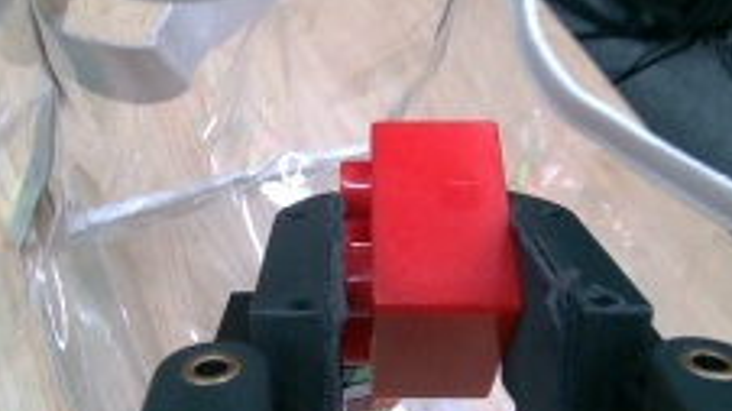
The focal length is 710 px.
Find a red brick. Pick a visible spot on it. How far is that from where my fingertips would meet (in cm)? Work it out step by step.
Where the fingertips would meet: at (417, 241), depth ≈ 11.2 cm
Red brick: at (432, 254), depth ≈ 9.5 cm
Ahead = object depth − fingertip depth = 9.5 − 11.2 = -1.7 cm
Right of the fingertips ≈ 0.1 cm
Down from the fingertips ≈ 0.1 cm
Total distance = √(ahead² + right² + down²) = √((-1.7)² + 0.1² + 0.1²) = 1.7 cm
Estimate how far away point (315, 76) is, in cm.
42.4
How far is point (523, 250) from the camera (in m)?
0.09
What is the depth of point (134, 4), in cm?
42.5
